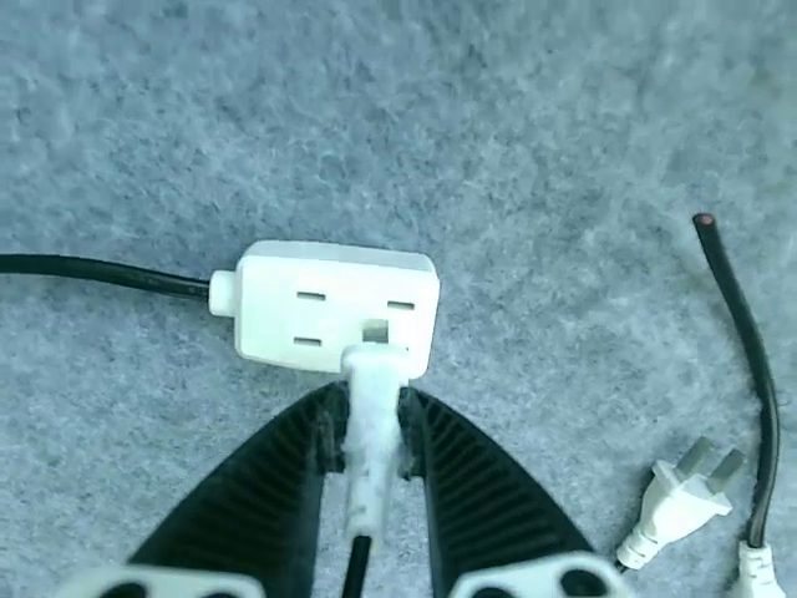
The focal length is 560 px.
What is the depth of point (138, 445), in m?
0.177
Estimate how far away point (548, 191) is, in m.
0.147
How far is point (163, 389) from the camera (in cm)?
16.9
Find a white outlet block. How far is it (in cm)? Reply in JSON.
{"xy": [303, 299], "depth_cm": 13.6}
